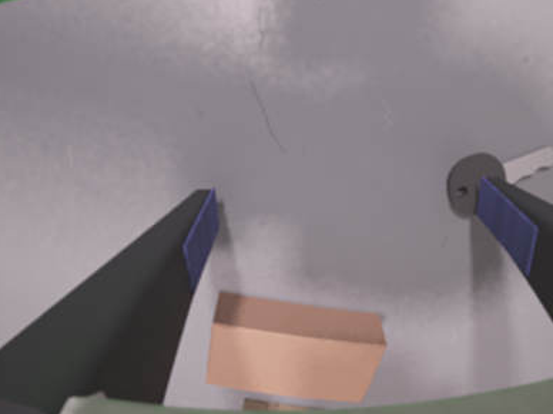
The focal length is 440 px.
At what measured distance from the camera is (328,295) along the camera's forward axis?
14.9 centimetres

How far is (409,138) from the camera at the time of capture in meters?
0.124

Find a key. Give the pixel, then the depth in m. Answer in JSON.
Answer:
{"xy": [491, 167], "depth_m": 0.124}

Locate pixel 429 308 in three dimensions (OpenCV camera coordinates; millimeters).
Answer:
(55, 38, 152)

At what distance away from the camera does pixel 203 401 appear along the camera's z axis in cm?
17.7

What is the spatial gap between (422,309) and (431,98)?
7.7cm

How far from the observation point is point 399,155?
0.127m

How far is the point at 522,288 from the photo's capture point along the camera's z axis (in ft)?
0.487

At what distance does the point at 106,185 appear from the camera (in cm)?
13.4

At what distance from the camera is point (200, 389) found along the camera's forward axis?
0.569 ft

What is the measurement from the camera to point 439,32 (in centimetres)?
11.0

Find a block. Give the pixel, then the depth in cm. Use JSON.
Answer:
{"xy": [294, 349], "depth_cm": 13.7}

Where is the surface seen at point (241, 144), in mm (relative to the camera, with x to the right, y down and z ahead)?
(-10, -18, 126)

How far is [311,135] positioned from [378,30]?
3.6 centimetres
